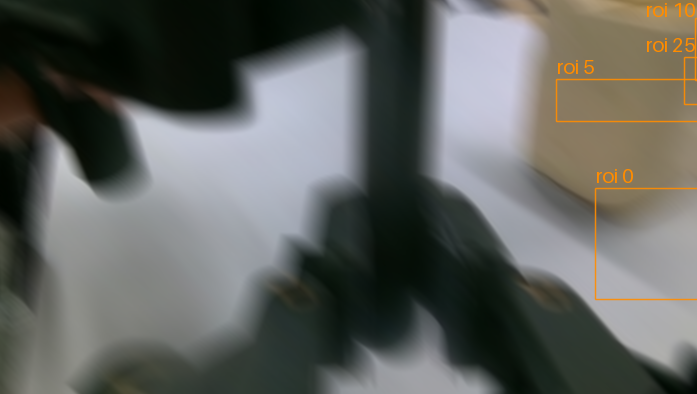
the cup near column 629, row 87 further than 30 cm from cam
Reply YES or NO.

NO.

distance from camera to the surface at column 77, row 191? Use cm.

34.3 cm.

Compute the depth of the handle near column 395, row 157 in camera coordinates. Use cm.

7.5 cm.

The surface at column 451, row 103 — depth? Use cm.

36.2 cm.

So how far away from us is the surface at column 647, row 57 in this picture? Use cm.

17.8 cm.

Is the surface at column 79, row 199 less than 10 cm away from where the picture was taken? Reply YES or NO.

NO.

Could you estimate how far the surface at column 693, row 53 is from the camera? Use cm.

17.2 cm.

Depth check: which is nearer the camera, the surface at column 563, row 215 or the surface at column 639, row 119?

The surface at column 639, row 119.

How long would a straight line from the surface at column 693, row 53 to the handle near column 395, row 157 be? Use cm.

17.1 cm.

